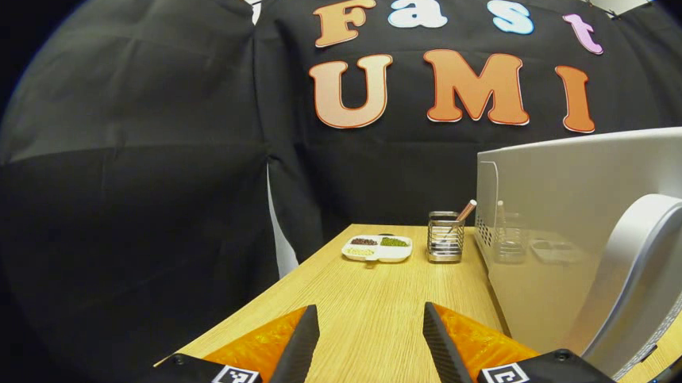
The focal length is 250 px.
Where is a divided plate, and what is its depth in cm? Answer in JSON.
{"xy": [378, 247], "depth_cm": 60.6}
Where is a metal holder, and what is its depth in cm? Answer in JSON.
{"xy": [445, 237], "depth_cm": 53.4}
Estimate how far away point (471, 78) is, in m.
0.732
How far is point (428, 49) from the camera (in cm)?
74.2
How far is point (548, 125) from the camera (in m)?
0.704
